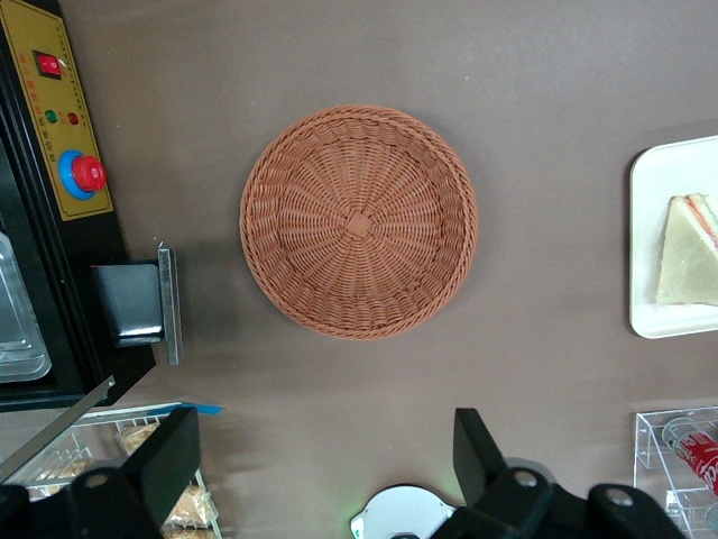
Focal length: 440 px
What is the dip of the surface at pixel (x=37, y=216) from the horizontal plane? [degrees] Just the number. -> 74
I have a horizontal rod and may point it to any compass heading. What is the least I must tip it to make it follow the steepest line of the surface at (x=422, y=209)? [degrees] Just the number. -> 2
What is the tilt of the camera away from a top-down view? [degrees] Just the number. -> 18
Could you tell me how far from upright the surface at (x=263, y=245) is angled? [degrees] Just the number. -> 33
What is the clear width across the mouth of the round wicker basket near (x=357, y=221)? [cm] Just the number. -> 27
